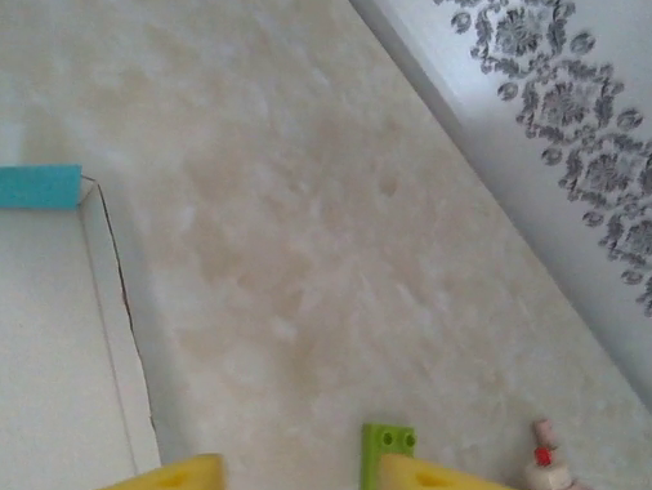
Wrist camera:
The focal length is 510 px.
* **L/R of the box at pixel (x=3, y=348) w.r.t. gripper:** Left.
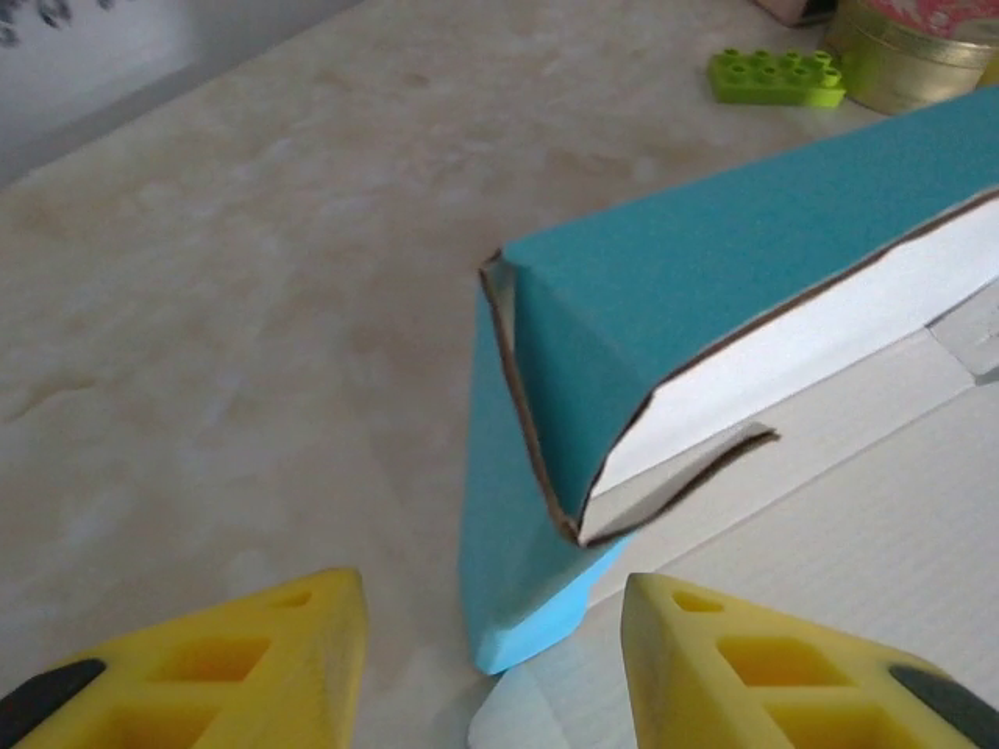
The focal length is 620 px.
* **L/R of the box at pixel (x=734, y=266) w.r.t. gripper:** Right.
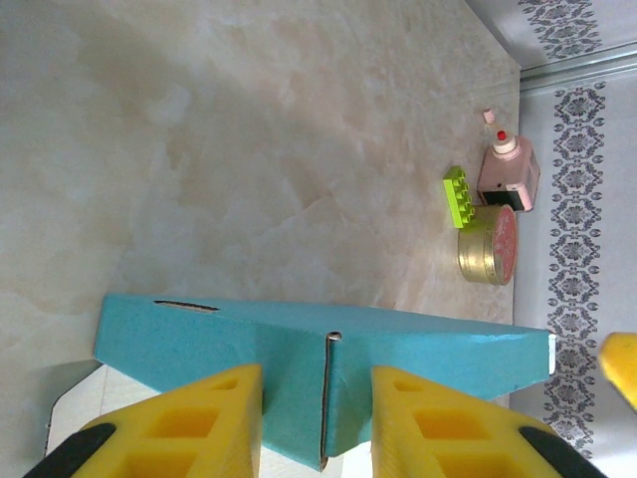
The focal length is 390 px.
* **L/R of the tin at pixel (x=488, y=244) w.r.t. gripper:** Right.
